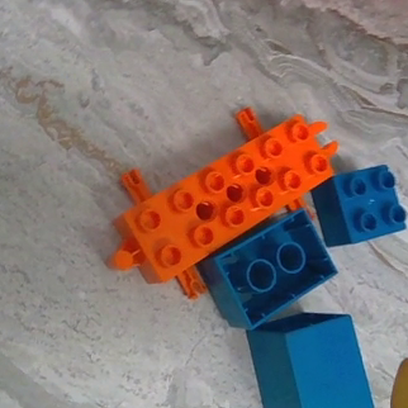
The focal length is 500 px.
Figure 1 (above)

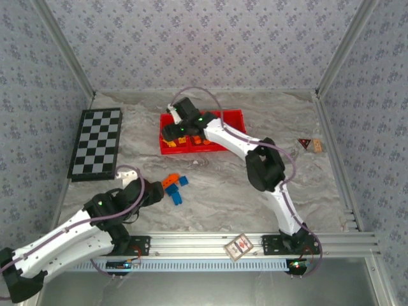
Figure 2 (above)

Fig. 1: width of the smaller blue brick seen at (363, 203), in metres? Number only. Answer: 0.037
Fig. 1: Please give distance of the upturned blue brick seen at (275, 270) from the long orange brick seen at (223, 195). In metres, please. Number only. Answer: 0.038
